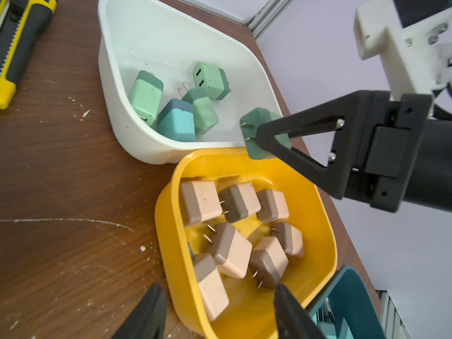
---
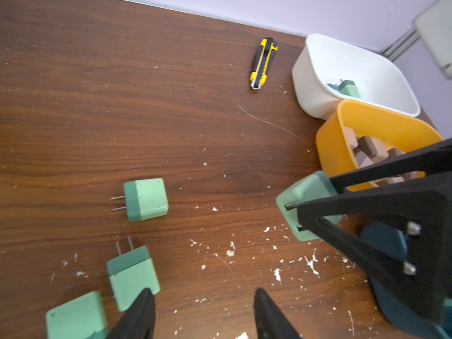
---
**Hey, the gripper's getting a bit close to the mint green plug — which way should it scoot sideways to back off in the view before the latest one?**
right

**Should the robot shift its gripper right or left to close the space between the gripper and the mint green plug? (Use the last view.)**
left

